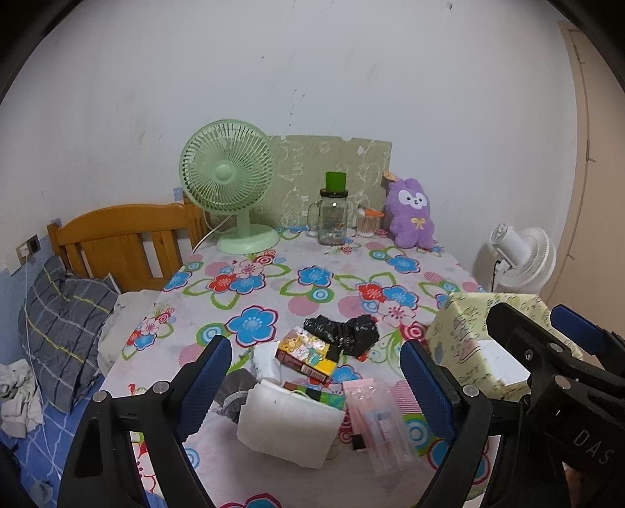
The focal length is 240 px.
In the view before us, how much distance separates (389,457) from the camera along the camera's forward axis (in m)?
0.173

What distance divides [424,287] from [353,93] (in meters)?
0.558

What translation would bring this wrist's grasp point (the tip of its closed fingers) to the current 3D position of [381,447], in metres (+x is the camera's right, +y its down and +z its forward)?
(0.065, 0.134, 0.052)

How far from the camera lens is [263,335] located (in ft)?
1.138

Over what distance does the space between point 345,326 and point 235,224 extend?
55.9 cm

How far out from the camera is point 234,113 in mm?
553

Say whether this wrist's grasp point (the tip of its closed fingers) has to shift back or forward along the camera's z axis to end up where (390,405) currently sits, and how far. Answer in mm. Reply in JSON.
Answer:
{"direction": "forward", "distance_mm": 87}

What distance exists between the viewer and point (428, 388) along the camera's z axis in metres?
0.080

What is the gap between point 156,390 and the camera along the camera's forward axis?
0.065m

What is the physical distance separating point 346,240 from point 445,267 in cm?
27.8

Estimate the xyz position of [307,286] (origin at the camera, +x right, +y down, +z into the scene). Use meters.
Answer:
(-0.014, 0.026, 0.461)

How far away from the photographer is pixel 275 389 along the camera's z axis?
0.674 feet

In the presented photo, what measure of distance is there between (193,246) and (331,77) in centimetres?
67.0

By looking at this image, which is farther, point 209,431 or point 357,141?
point 357,141

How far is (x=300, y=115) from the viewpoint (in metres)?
0.573

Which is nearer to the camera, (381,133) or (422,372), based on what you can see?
(422,372)

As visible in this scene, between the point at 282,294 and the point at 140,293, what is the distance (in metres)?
0.460

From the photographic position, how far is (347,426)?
0.741 ft

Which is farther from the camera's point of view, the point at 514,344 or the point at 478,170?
the point at 478,170

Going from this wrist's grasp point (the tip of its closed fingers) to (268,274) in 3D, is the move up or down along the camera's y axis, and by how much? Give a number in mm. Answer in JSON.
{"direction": "up", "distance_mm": 33}

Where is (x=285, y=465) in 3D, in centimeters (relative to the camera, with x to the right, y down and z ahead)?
(-2.9, 19.3, 18.3)

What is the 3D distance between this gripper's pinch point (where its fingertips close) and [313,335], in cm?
20.0

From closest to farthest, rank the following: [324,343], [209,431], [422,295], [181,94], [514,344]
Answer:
[514,344] → [209,431] → [324,343] → [422,295] → [181,94]

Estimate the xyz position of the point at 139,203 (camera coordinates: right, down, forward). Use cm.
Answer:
(-60.8, -24.0, 64.6)

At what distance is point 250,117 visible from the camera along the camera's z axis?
0.564 metres

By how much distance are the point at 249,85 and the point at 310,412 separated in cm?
75.4

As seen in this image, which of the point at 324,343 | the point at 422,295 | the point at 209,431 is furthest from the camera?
the point at 422,295
